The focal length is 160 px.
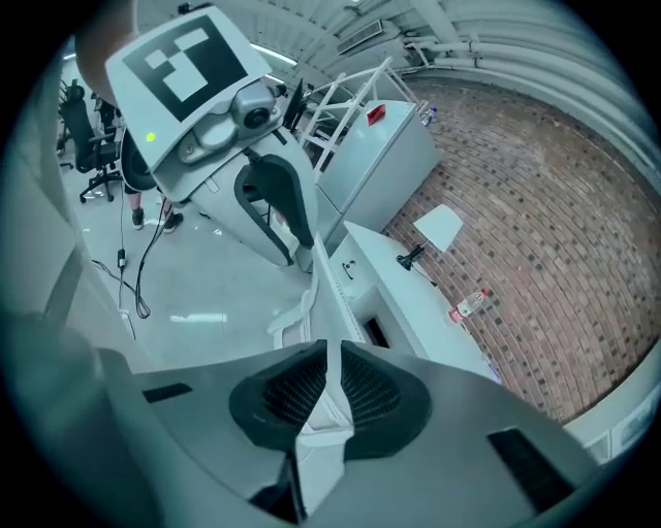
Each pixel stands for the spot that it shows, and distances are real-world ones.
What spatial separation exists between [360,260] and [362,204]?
1.736ft

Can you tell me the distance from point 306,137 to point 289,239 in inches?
59.79

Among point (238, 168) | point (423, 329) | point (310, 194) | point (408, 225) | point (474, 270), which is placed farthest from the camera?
point (408, 225)

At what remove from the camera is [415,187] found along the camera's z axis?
111.4 cm

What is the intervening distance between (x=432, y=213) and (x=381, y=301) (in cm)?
58.8

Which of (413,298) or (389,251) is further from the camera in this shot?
(389,251)

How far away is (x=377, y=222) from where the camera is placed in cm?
127.8

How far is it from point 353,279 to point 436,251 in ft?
2.448

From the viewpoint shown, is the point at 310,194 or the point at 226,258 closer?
the point at 310,194

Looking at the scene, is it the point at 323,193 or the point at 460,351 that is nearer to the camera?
the point at 460,351

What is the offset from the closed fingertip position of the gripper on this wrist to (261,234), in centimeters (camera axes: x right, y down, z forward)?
(-5.0, -7.7, 0.8)

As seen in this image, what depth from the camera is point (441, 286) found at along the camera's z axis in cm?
99.5

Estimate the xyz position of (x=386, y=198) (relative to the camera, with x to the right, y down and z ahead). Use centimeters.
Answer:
(40.5, -51.7, 110.6)

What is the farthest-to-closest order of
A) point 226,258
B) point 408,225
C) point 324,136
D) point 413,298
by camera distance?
point 324,136 > point 408,225 > point 226,258 > point 413,298

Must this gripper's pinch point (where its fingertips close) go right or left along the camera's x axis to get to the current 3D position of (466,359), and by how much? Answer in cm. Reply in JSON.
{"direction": "right", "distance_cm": 58.1}

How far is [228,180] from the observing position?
0.088 meters

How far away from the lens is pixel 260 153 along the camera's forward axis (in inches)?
3.82

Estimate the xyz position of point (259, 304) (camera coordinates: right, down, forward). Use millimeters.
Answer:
(-507, 268, 987)

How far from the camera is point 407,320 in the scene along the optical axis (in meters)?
0.479

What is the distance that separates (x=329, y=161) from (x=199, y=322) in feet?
5.132

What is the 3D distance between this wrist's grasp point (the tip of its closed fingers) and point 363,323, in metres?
1.223

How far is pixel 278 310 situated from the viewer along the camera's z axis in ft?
3.389

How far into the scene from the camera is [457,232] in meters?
0.609

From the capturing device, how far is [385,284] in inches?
22.27

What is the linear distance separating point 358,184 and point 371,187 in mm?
106

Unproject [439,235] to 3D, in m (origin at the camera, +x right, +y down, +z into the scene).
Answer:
(0.483, -0.138, 0.627)

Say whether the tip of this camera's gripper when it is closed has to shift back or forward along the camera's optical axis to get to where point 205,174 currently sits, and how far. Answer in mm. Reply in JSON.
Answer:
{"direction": "back", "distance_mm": 30}
